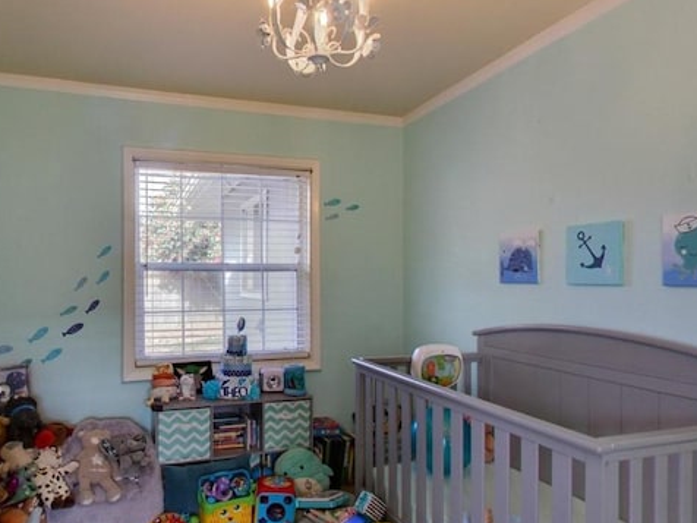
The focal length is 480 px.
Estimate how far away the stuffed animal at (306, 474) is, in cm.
260.9
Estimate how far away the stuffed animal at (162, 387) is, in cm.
259.8
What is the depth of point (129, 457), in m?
2.40
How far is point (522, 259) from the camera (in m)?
2.21
